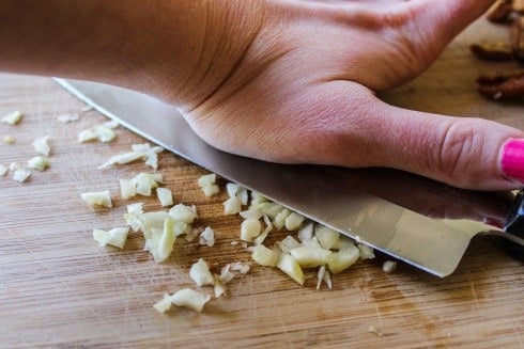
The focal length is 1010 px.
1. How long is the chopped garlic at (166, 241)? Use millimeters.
Approximately 15mm
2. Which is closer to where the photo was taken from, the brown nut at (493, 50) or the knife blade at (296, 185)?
The knife blade
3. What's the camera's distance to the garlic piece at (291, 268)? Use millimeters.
Approximately 329mm
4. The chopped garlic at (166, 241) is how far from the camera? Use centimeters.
Approximately 33.6cm
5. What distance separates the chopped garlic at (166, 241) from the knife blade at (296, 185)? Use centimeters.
Approximately 5.1cm
